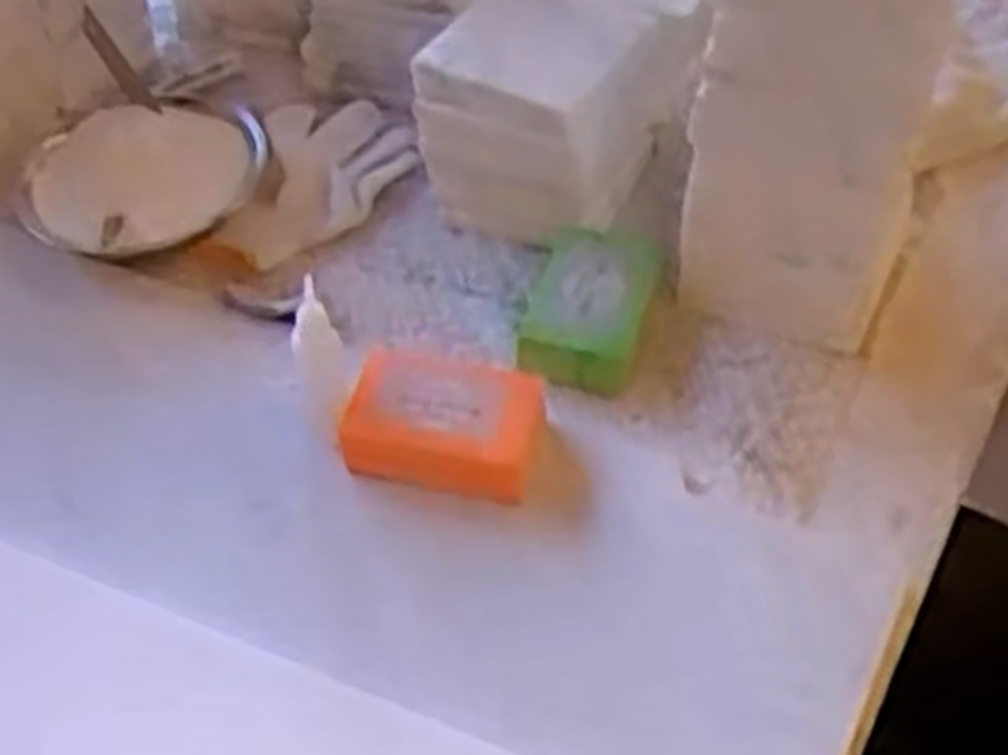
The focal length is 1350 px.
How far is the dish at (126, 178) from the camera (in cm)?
82.4
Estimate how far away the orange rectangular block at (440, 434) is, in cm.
68.3
